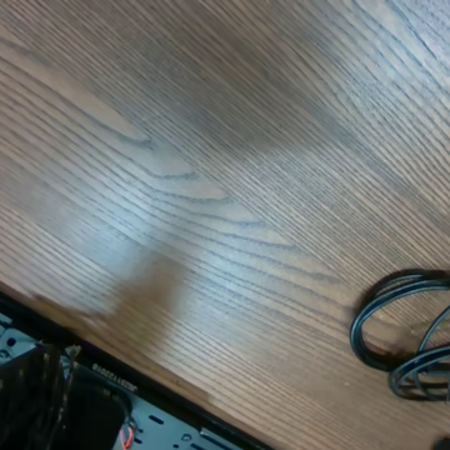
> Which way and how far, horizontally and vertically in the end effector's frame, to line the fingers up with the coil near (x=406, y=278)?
4.5 inches to the right / 4.2 inches down
